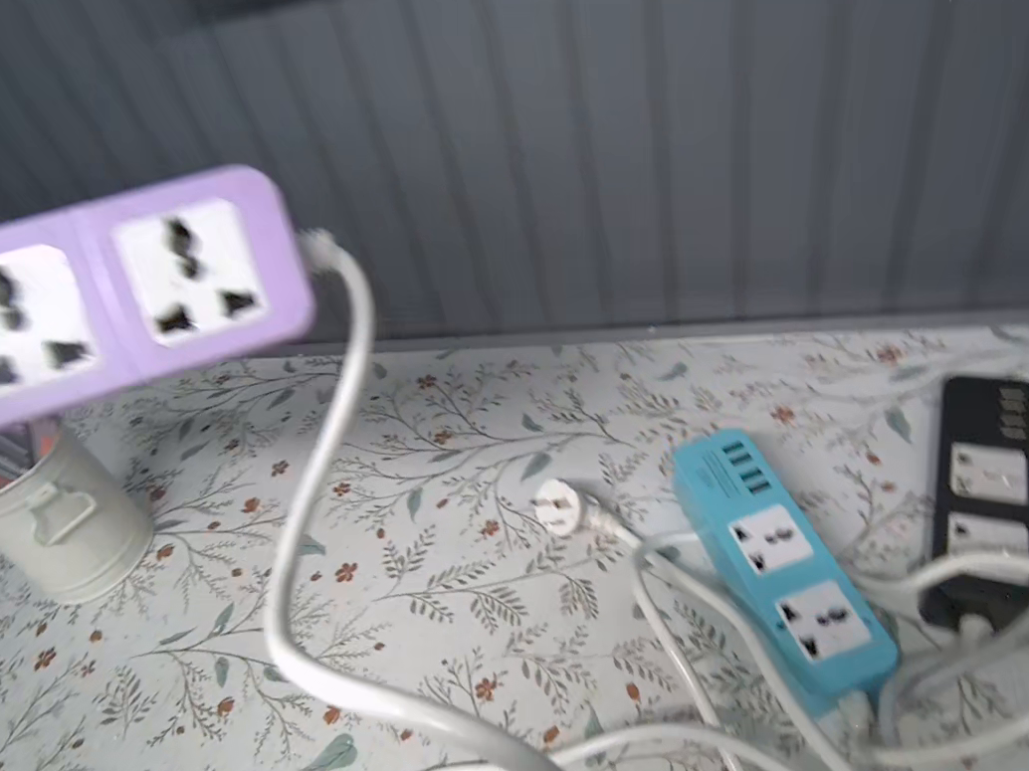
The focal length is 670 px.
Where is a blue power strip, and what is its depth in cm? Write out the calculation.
Pixel: (836, 650)
Edge pixels: (700, 441), (859, 689)
Size in the image = √((859 - 700)² + (689 - 441)²) = 295 px
Real size ≈ 15.7 cm
Distance = focal length × real size / size in the image = 670 × 15.7 / 295 = 35.7 cm
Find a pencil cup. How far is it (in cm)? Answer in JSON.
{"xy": [60, 520], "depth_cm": 47.7}
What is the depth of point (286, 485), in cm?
55.9
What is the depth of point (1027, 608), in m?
0.32
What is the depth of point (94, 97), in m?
0.60
